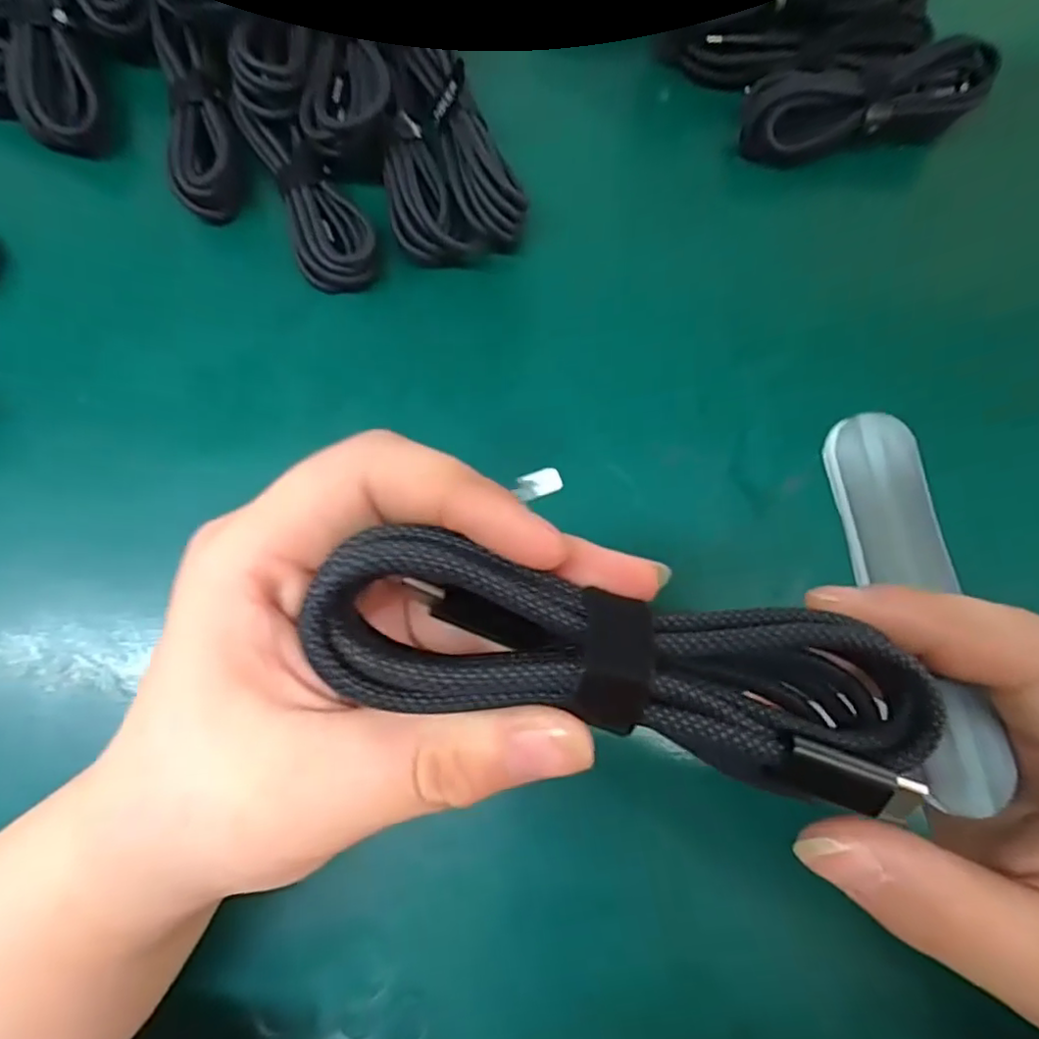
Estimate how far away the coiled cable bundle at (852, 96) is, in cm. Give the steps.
Edges: (740, 129), (996, 76)
Actual size ≈ 12.1 cm
Size in the image = √((996 − 740)² + (129 − 76)²) = 261 px
Focal length ≈ 610 px
Distance from the camera = focal length × actual size / size in the image = 610 × 12.1 / 261 = 28.3 cm
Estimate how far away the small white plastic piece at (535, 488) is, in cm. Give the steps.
Edges: (512, 493), (560, 476)
Actual size ≈ 2.1 cm
Size in the image = √((560 − 512)² + (493 − 476)²) = 51 px
Distance from the camera = focal length × actual size / size in the image = 610 × 2.1 / 51 = 25.1 cm
